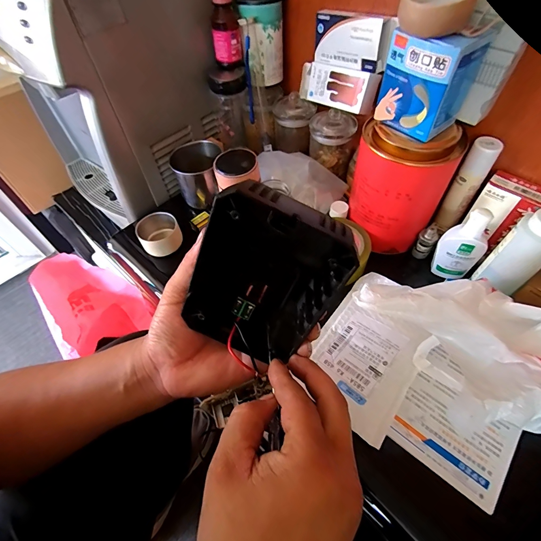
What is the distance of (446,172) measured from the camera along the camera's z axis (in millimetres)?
387

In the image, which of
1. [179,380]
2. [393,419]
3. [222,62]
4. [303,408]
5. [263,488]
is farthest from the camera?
[222,62]

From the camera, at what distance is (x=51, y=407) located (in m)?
0.27

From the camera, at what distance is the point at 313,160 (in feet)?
1.76

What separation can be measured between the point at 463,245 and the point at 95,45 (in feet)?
1.81

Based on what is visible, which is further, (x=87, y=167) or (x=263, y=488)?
(x=87, y=167)

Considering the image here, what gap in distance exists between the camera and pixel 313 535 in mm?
141

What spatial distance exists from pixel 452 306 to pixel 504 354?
55 millimetres

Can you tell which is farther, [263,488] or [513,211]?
[513,211]

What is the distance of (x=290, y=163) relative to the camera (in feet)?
1.73

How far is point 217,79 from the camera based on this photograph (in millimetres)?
500

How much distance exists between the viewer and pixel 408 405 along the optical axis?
367 millimetres

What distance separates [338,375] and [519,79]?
15.79 inches

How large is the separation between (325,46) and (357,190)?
22.3cm

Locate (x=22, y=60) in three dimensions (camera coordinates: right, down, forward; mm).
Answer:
(-330, -279, 413)

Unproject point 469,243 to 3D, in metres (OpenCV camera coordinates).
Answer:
(0.261, -0.035, 0.407)

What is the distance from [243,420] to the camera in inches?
7.36

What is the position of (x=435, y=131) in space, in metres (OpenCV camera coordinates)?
(0.192, -0.161, 0.360)

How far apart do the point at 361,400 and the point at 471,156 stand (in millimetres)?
341

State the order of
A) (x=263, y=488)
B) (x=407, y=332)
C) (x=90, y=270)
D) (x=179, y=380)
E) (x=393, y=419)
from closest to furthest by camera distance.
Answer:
(x=263, y=488) → (x=179, y=380) → (x=393, y=419) → (x=407, y=332) → (x=90, y=270)

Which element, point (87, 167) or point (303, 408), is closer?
point (303, 408)

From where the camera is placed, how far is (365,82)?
1.442ft

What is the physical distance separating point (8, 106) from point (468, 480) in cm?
100.9
